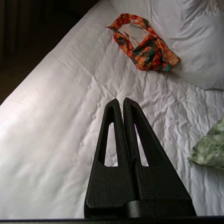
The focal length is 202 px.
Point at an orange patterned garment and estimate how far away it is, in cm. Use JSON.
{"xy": [146, 49], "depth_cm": 105.3}
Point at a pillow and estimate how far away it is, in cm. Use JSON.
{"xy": [202, 40], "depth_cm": 106.4}
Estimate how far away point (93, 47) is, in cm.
101.4
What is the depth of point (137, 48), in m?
1.071
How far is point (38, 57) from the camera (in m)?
1.623
